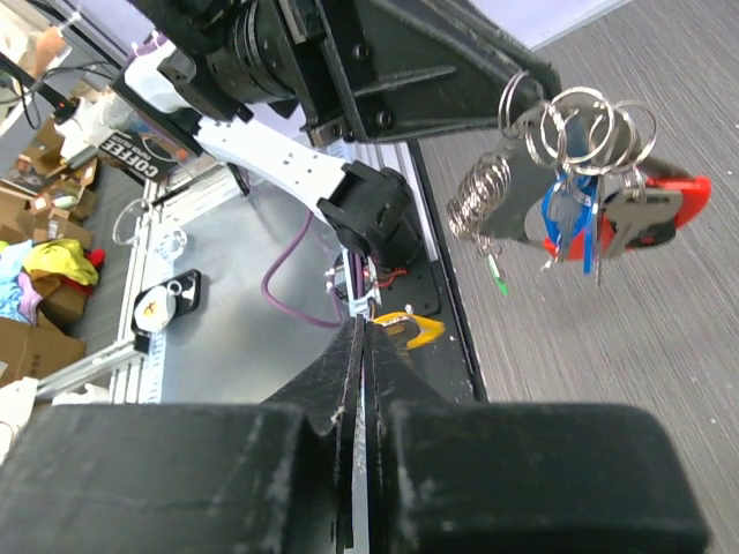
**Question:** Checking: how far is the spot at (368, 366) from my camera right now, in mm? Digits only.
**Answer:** 102

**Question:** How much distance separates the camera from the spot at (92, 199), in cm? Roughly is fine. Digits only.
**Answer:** 287

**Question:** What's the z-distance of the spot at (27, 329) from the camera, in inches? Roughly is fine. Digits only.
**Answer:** 80

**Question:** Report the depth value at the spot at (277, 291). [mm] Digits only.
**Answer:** 652

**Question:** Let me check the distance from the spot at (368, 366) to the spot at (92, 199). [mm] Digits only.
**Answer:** 3336

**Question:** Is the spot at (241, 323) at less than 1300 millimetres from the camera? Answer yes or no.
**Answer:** yes

